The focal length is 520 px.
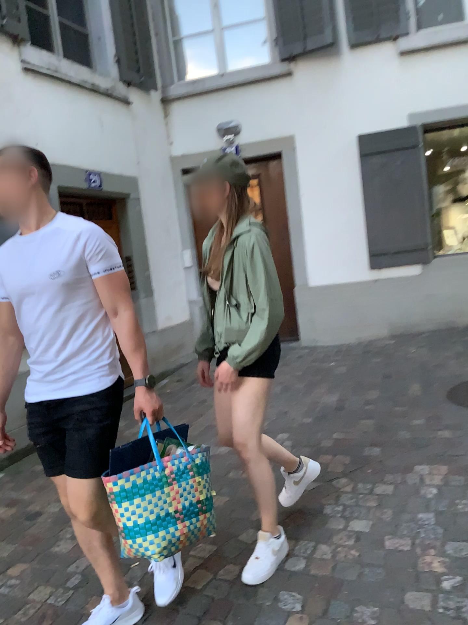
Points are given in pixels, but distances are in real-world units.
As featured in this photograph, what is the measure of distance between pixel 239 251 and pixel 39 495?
2.14 meters

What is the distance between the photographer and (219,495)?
2324 mm

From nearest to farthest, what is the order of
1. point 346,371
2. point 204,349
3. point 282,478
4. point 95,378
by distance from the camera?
point 95,378 → point 204,349 → point 282,478 → point 346,371

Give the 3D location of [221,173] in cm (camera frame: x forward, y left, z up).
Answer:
(203, 4, 52)

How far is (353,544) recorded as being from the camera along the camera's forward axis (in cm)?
217

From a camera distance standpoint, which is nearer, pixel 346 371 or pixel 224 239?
pixel 224 239

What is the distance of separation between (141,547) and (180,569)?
51 centimetres

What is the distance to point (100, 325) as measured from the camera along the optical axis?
180 cm

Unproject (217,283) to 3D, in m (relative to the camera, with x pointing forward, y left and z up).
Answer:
(2.14, 0.07, 0.09)

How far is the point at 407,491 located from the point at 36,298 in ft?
6.33

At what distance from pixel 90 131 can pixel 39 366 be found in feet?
11.0

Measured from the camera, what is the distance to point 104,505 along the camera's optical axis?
1819 millimetres

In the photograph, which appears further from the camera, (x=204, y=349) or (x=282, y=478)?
(x=282, y=478)

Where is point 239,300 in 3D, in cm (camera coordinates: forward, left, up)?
(202, -2, 2)

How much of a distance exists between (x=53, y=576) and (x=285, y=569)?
1.02m

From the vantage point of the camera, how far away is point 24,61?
4.04m

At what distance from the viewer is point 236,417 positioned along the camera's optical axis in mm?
2086

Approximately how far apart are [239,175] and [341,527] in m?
1.59

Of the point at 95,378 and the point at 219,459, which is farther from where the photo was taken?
the point at 219,459

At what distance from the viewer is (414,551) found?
2080 millimetres

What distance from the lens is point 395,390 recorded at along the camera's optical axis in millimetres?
3945

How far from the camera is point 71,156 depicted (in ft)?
14.4

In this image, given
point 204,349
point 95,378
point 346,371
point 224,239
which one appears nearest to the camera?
point 95,378
